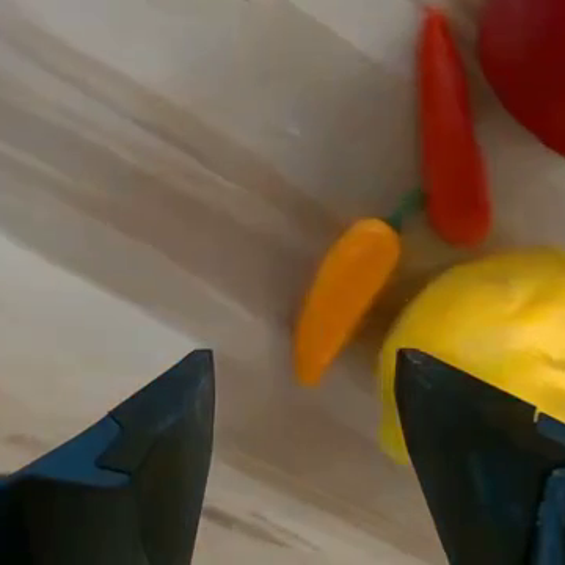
Prompt: Measured horizontally, which is nearer the right border of the photo: the small orange pepper located at (x=339, y=295) or the yellow fruit located at (x=548, y=349)?
Response: the yellow fruit

Prompt: In an unaltered print of this photo, which half, left or right, should you tell a friend to check for the yellow fruit located at (x=548, y=349)?
Response: right

